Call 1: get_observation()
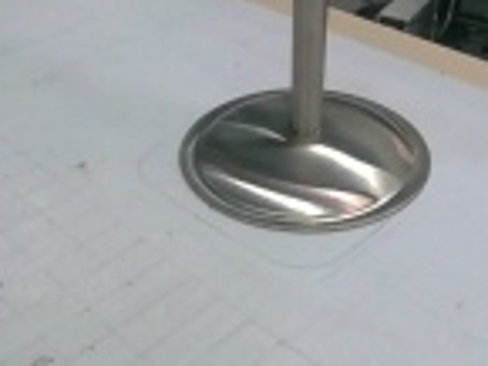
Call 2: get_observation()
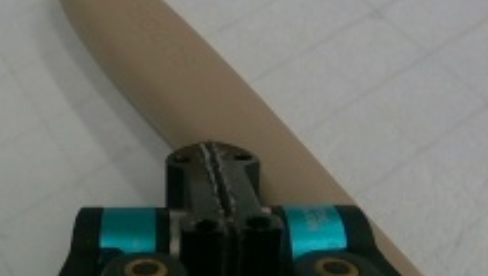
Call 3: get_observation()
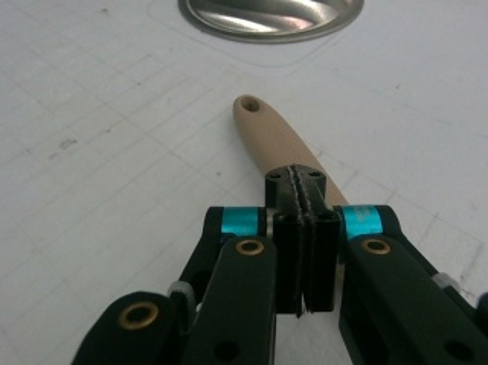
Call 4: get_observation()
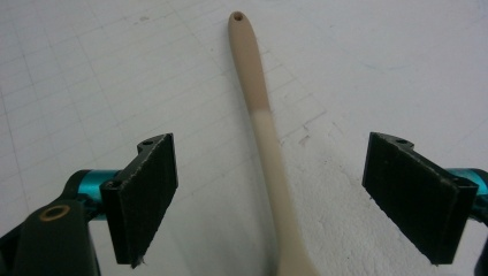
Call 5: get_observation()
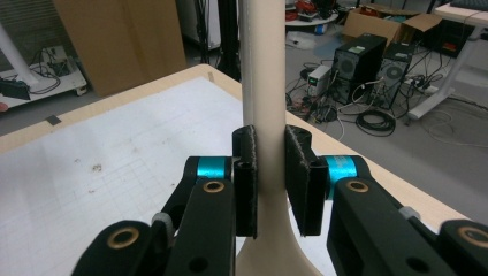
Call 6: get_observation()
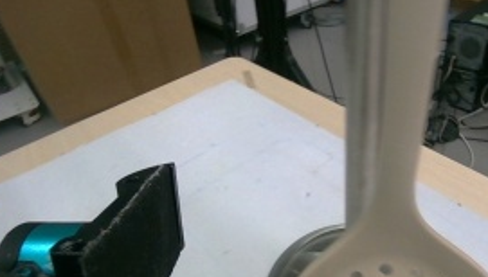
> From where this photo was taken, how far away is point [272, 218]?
about 0.375m
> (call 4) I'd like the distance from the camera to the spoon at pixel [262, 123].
about 0.186m
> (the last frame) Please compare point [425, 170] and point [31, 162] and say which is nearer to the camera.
point [425, 170]
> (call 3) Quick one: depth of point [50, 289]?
about 0.127m
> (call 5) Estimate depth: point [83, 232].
about 0.361m
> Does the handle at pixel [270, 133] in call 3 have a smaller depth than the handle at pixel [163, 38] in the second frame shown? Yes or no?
no
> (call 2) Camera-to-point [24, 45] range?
about 0.136m
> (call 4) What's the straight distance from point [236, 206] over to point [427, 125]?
about 0.155m
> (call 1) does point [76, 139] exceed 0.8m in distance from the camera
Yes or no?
no
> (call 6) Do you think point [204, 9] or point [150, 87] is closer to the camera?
point [150, 87]
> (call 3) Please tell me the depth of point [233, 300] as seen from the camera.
about 0.054m
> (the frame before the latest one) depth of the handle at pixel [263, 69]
about 0.096m
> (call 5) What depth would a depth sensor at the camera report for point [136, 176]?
about 0.439m
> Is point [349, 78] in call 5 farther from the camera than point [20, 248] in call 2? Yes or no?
yes
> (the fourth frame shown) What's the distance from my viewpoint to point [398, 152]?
about 0.083m
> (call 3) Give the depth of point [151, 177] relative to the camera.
about 0.156m
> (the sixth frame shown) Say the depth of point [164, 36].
about 1.927m
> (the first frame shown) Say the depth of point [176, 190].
about 0.409m
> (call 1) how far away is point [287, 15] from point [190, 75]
about 0.133m
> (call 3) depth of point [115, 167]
about 0.160m
